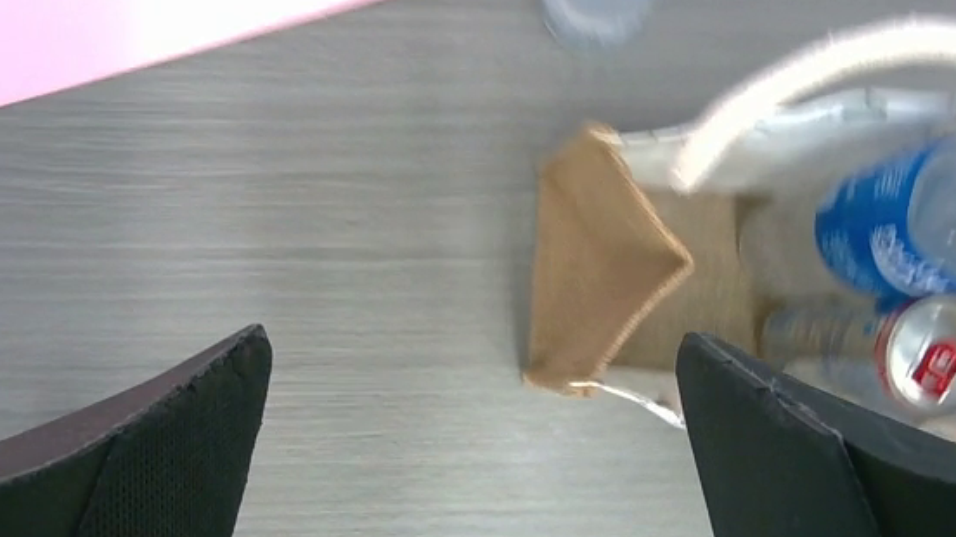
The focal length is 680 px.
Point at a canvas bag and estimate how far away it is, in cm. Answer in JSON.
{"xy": [638, 269], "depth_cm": 28.8}
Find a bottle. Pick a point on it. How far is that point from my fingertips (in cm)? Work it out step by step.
Where the fingertips would meet: pixel (479, 348), depth ≈ 14.9 cm
Bottle: pixel (949, 217), depth ≈ 24.9 cm
Ahead = object depth − fingertip depth = 24.9 − 14.9 = 10.0 cm
Right of the fingertips ≈ 17.2 cm
Down from the fingertips ≈ -3.6 cm
Distance = √(ahead² + right² + down²) = √(10.0² + 17.2² + (-3.6)²) = 20.2 cm
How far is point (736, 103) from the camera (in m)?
0.197
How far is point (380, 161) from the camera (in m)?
0.411
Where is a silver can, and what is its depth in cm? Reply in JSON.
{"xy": [927, 357], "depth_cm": 28.5}
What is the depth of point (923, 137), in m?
0.286
